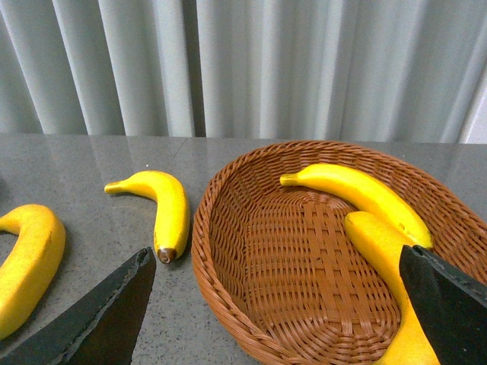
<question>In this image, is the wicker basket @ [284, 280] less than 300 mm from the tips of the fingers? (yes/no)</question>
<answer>Yes</answer>
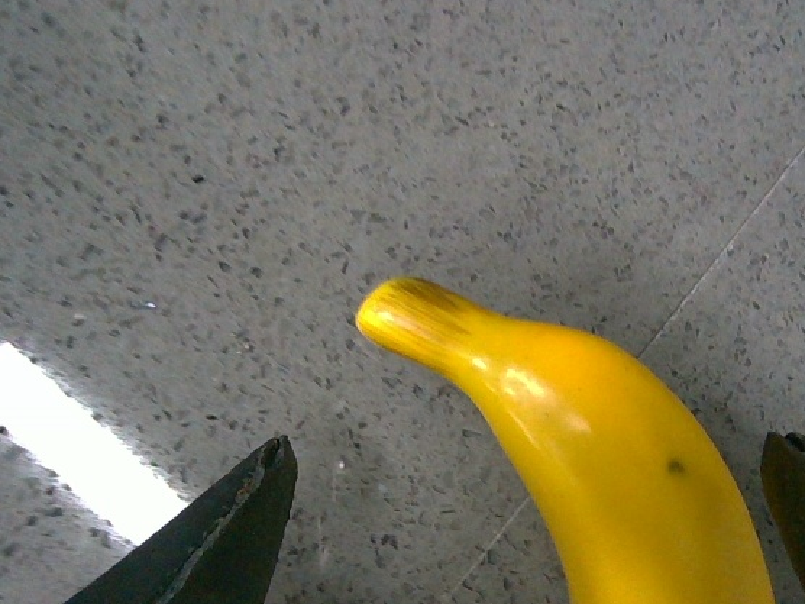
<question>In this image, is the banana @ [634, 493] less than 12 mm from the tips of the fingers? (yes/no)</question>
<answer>No</answer>
